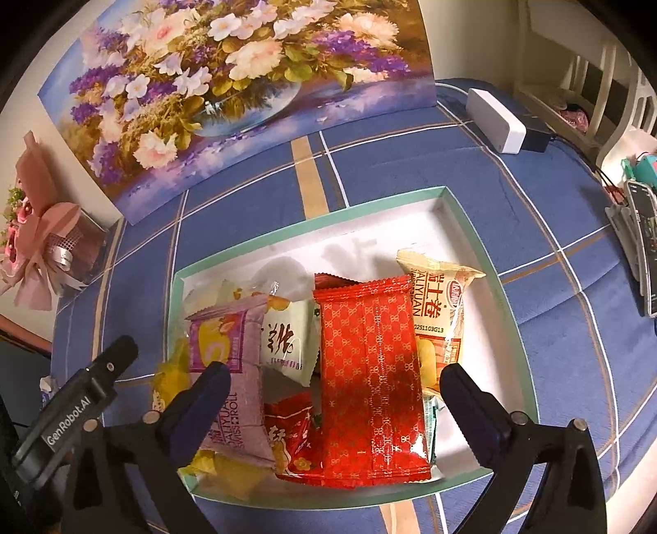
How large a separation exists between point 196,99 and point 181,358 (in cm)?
33.2

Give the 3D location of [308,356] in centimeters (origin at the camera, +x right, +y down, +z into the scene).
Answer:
(-1.6, 4.4, 16.3)

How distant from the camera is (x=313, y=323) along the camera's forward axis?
172mm

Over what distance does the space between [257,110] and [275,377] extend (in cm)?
33.6

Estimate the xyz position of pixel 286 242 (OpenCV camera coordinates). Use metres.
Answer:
(-0.044, -0.044, 0.233)

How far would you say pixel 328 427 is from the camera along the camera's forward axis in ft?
0.397

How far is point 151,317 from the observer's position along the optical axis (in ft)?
0.872

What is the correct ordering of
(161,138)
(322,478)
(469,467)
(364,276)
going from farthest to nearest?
(161,138)
(364,276)
(469,467)
(322,478)

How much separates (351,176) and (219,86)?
0.229 meters

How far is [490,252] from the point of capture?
7.70 inches

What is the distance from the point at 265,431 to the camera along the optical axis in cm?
12.8

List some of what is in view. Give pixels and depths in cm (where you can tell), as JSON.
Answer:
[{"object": "flower painting", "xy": [230, 82]}, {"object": "cream pack", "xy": [439, 304], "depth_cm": 14.8}, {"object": "small white pack", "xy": [287, 341], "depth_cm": 16.3}, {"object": "large red pack", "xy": [369, 369], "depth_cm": 12.9}, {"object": "purple swiss-roll pack", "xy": [234, 369]}]

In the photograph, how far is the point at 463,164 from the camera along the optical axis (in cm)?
23.9

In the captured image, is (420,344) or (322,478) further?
(420,344)

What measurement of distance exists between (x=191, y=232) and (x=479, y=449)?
0.366 metres

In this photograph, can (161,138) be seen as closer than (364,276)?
No

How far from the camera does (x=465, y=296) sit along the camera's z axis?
0.609 ft

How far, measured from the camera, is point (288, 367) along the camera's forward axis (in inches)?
6.31
